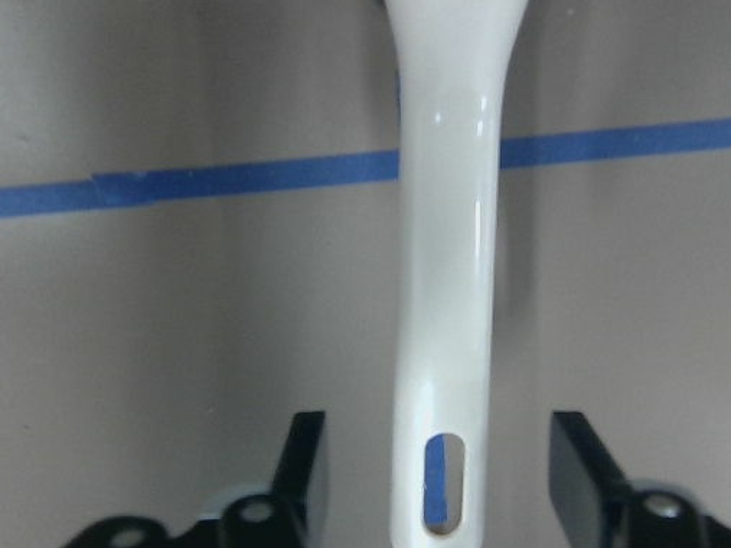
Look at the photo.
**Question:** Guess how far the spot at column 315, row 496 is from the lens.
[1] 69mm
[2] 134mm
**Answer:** [2] 134mm

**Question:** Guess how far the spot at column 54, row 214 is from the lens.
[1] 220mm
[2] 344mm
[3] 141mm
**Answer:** [1] 220mm

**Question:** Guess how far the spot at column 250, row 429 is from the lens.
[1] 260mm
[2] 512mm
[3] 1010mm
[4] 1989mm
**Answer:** [1] 260mm

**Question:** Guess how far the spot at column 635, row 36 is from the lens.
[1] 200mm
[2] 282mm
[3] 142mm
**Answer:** [1] 200mm

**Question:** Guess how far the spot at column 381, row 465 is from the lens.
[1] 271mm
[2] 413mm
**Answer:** [1] 271mm

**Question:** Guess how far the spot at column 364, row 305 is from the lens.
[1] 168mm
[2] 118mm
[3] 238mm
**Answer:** [3] 238mm

